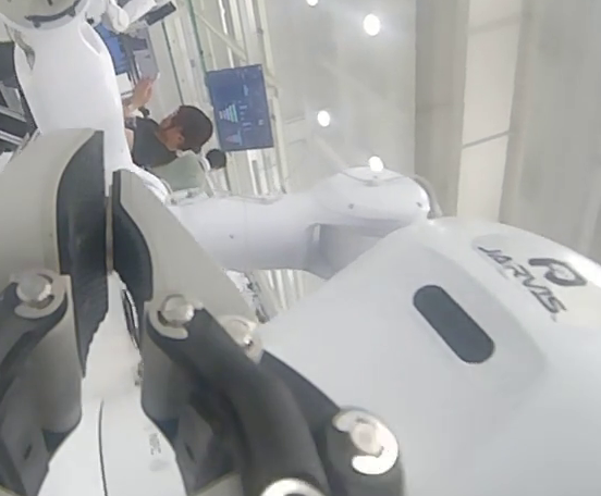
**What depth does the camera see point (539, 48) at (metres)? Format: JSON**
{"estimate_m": 4.17}

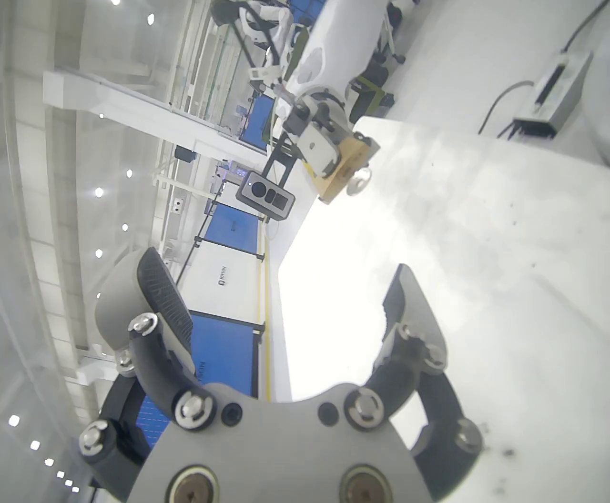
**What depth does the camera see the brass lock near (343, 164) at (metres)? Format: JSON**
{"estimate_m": 0.15}

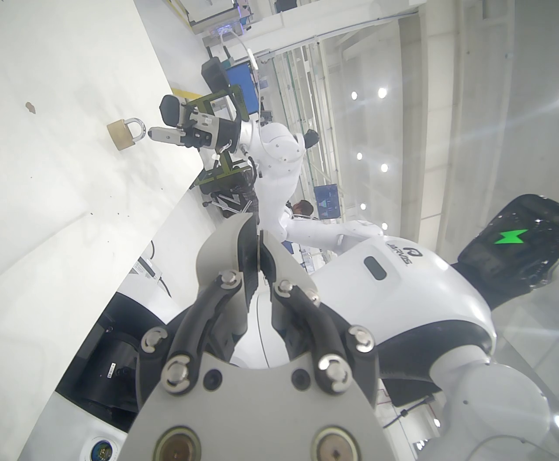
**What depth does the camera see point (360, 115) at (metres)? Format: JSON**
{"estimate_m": 4.36}

